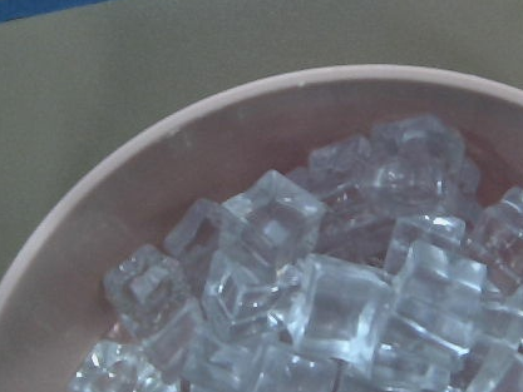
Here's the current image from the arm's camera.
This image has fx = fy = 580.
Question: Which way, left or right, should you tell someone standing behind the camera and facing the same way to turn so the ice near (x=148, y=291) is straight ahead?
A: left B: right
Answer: A: left

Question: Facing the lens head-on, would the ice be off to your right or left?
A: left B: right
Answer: B: right

